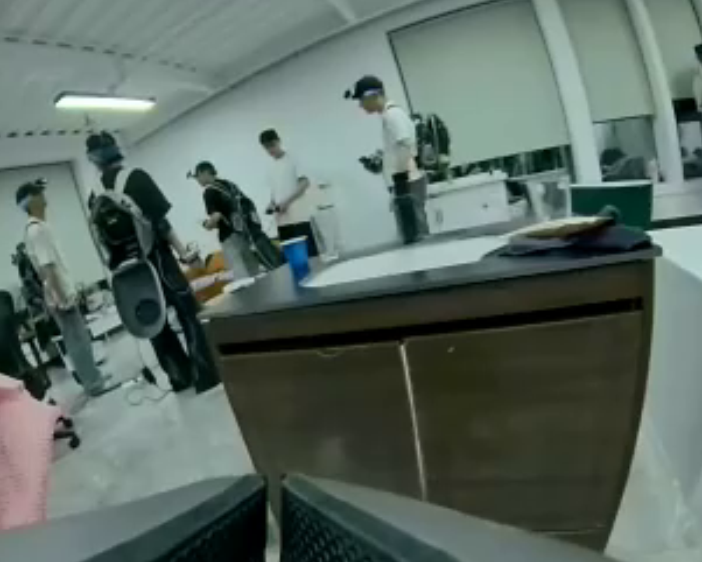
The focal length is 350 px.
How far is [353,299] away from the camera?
1.879 feet

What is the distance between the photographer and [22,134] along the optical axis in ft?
9.946

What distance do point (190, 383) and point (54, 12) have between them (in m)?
2.903

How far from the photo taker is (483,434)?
0.585 metres

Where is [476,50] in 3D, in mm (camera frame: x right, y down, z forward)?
(1384, -2379, 3381)

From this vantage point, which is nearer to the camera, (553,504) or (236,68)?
(553,504)

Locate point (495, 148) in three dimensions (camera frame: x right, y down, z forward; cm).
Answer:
(154.5, -138.7, 363.4)

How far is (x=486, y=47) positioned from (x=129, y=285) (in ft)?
13.022

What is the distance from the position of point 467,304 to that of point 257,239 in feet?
8.946

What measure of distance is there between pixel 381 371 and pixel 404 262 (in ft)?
0.753

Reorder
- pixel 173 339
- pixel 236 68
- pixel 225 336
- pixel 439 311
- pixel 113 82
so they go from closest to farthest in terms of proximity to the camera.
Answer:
pixel 439 311
pixel 225 336
pixel 173 339
pixel 113 82
pixel 236 68

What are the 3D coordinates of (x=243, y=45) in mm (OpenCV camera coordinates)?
(-1085, -2668, 3456)

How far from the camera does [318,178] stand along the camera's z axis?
13.217 feet

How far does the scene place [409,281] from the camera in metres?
0.564

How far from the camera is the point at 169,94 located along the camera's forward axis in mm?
3828

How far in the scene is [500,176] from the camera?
3.196 metres

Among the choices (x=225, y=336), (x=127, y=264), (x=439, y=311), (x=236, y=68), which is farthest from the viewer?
(x=236, y=68)

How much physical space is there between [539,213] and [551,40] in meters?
3.737

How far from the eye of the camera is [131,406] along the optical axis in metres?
1.920

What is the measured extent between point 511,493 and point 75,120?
5.290 meters

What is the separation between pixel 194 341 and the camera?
1.929 meters

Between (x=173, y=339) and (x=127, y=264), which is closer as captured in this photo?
(x=127, y=264)

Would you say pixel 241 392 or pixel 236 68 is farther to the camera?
pixel 236 68
